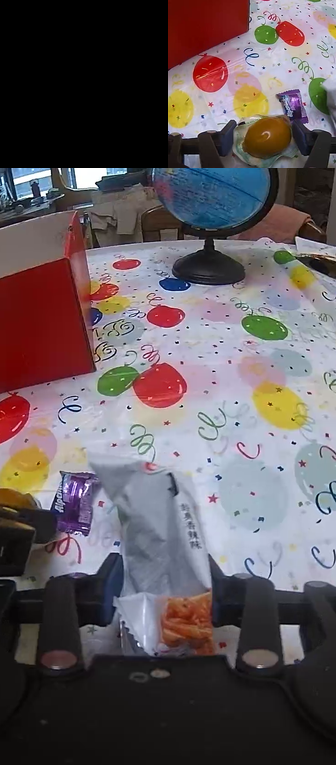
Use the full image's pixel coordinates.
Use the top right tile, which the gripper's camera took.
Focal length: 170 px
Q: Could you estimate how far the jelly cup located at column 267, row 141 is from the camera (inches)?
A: 4.8 inches
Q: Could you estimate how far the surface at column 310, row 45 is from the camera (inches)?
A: 8.9 inches
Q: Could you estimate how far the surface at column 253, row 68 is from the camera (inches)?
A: 8.0 inches
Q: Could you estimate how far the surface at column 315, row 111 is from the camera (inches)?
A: 7.1 inches
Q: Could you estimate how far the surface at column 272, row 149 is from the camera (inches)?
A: 4.9 inches
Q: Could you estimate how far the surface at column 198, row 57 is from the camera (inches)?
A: 8.2 inches
